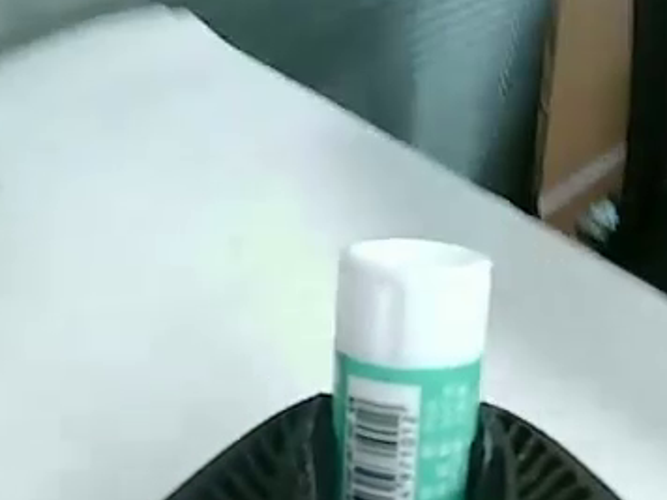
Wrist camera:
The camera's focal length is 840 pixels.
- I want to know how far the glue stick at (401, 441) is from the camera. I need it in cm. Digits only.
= 12.4
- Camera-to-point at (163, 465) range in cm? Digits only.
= 40.3
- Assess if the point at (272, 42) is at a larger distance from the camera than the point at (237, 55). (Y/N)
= Y
